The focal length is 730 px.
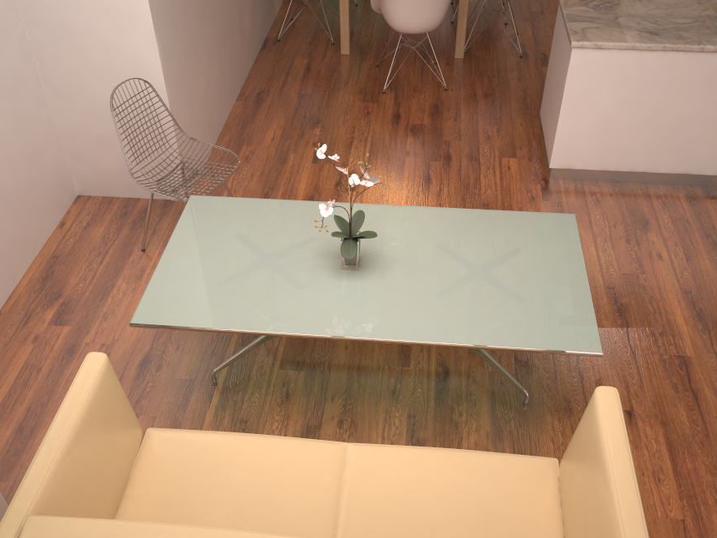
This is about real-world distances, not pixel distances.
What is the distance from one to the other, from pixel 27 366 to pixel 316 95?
3.14m

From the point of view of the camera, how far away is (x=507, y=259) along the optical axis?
10.6 feet

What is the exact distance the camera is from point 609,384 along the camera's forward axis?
3405mm

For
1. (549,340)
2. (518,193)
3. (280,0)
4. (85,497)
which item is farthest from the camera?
(280,0)

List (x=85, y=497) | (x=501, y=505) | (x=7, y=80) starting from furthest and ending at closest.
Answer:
(x=7, y=80)
(x=501, y=505)
(x=85, y=497)

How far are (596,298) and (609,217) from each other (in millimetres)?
786

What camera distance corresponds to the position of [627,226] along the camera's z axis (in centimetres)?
439

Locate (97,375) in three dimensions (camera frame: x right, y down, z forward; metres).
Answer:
(-0.86, 0.35, 2.40)

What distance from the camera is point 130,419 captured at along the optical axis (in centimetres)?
260

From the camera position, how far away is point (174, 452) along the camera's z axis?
2.60 m

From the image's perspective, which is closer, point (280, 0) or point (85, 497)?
point (85, 497)

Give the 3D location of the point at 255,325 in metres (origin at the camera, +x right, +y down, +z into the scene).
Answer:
(-0.41, 0.23, 2.92)

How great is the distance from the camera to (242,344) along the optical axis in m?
3.63

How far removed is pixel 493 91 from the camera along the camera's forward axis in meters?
5.78

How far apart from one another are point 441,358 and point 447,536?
4.25 ft

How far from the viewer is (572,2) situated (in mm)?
4684

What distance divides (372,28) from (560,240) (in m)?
4.05

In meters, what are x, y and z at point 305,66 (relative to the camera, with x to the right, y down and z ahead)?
(-0.43, -1.64, 6.16)

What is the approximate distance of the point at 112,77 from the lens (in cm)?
418

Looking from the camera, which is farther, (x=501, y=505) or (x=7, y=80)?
(x=7, y=80)

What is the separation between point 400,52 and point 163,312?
4.08m

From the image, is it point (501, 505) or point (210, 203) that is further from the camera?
point (210, 203)

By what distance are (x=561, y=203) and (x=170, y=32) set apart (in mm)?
2503
